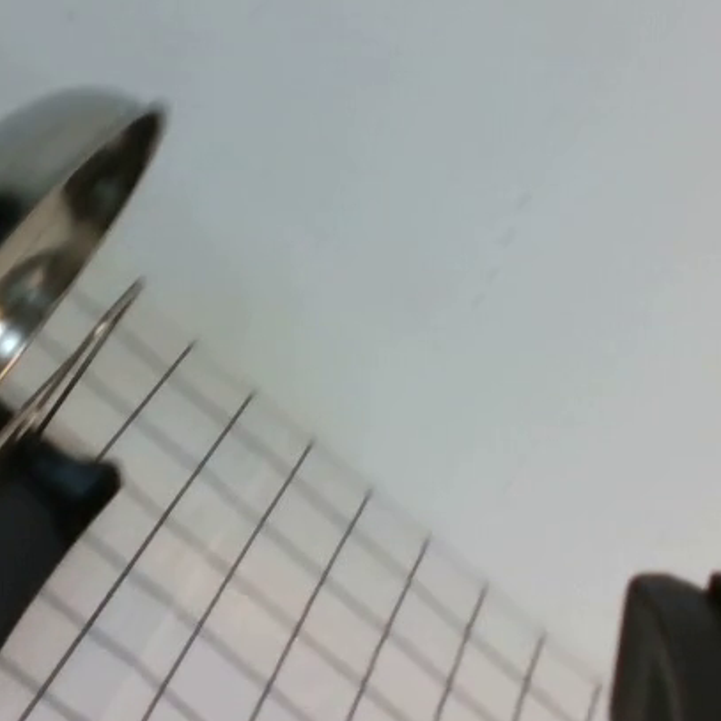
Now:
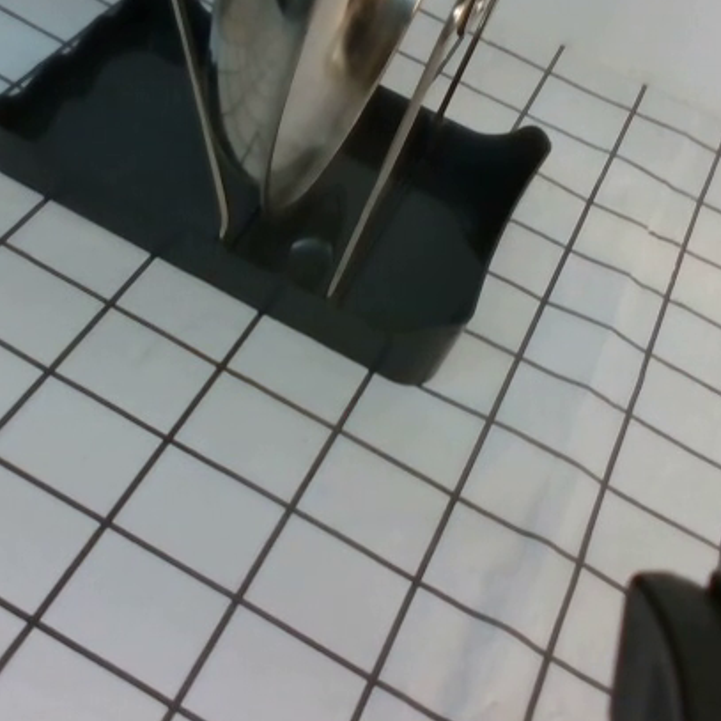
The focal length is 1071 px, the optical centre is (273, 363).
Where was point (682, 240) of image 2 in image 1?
[232, 565]
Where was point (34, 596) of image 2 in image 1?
out of view
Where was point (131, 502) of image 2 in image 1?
out of view
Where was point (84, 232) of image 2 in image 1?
out of view
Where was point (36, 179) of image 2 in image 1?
out of view
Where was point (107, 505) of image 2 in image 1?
out of view
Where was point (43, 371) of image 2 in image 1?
out of view
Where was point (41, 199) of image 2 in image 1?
out of view
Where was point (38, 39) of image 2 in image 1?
out of view
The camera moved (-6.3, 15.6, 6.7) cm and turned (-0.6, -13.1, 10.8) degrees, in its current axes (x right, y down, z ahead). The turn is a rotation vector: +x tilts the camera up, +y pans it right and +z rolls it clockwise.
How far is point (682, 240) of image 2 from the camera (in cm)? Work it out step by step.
Same point in image 1: (232, 565)
Lens distortion: small
Corrected for the turn = (232, 565) rotated by (0.6, 13.1, -10.8) degrees = (517, 538)
Shift in y = 538 − 240 = 298 px
Pixels from centre = 538 − 363 = 175 px
Depth = (focal length × move down − pixels from centre × move ahead) / shift = (1071 × 15.6 − 175 × 6.7) / 298 = (16707.6 − 1172.5) / 298 = 15535.1 / 298 = 52.1 cm
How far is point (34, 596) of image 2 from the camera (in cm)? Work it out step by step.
Same point in image 1: out of view, so can't triangulate
Depth by eye ≈ 33.0 cm
